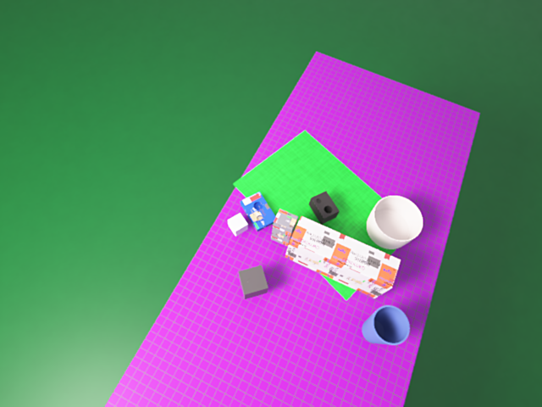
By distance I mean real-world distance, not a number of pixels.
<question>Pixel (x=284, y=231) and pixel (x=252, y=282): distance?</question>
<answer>approximately 124mm</answer>
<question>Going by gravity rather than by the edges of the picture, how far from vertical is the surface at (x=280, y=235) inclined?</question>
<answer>approximately 0 degrees</answer>
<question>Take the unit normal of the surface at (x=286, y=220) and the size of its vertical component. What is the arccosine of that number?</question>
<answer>approximately 1 degree</answer>
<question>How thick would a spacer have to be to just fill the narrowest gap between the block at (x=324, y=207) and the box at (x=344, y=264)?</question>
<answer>approximately 50mm</answer>
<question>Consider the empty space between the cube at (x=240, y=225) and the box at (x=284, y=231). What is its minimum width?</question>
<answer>approximately 59mm</answer>
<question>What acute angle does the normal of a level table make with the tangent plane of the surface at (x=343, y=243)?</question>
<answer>approximately 90 degrees</answer>
